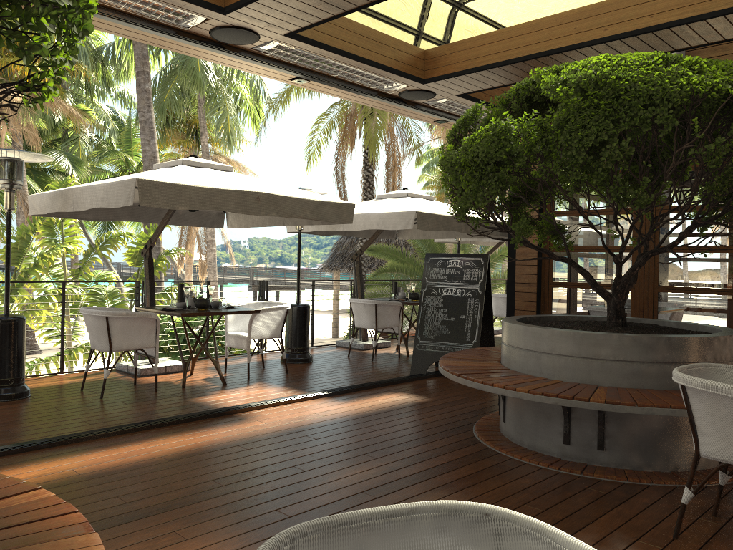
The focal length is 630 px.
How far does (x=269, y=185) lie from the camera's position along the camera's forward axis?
633 cm

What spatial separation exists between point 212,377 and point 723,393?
16.9 ft

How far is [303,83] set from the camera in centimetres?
610

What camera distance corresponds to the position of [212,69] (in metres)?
22.7

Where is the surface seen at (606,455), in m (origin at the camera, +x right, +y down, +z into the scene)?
(1.50, 1.20, 3.96)

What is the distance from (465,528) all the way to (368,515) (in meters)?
0.20

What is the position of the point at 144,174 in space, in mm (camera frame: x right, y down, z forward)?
(-1945, -777, 5572)

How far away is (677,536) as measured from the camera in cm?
296

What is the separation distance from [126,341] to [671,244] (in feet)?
14.9

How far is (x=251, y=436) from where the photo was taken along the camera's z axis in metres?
4.53

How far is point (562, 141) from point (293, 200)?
3075mm

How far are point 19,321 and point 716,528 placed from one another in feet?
17.7

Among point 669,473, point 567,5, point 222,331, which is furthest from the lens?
point 222,331

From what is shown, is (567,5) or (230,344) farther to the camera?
(230,344)

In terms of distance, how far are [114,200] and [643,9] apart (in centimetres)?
430

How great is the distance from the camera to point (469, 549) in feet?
4.06

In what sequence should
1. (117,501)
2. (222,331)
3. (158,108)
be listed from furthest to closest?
(158,108)
(222,331)
(117,501)

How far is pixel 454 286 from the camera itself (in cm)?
721

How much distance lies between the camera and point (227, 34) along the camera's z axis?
188 inches

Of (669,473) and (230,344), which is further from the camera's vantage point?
(230,344)

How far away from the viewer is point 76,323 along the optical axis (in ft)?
43.9

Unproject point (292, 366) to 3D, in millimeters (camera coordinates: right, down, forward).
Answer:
(-887, 1238, 7599)
